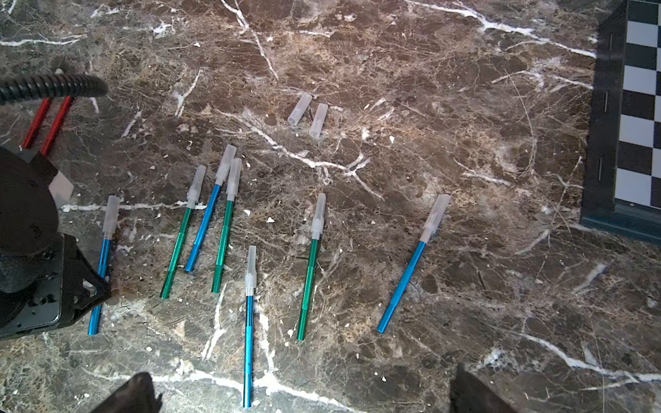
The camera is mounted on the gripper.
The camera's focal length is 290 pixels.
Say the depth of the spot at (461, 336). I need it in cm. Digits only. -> 28.7
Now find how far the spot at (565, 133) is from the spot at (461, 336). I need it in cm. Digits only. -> 24.0
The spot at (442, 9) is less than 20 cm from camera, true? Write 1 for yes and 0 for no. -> 0
